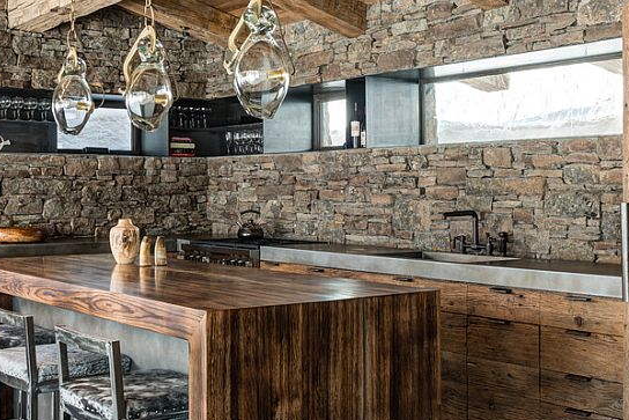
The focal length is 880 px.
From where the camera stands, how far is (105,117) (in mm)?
7584

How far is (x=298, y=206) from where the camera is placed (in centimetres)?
703

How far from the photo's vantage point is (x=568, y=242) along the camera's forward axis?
5125mm

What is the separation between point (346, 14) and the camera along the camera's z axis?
6.23 m

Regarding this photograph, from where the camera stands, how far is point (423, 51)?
19.3 ft

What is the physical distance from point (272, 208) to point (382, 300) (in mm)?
4242

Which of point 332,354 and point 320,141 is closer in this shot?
point 332,354

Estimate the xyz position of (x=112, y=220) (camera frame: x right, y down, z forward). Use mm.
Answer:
(-1735, 90, 7471)

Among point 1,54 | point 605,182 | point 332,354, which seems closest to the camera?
point 332,354

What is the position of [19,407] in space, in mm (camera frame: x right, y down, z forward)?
(-1612, 1081, 4729)

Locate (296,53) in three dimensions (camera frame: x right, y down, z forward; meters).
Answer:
(-0.14, -1.25, 7.03)

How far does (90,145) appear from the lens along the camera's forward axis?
7.43 m

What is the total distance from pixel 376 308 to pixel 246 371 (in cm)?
55

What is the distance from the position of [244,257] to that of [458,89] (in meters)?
1.95

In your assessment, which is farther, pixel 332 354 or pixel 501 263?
pixel 501 263

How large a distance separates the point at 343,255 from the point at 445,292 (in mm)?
881

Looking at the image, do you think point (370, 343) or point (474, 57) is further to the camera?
point (474, 57)

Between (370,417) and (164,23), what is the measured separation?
511 cm

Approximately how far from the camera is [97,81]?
739 cm

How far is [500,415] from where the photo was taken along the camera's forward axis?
15.4 ft

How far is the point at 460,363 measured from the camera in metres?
4.92

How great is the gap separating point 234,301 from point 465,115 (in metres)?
3.46

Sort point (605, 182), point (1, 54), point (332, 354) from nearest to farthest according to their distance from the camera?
point (332, 354), point (605, 182), point (1, 54)
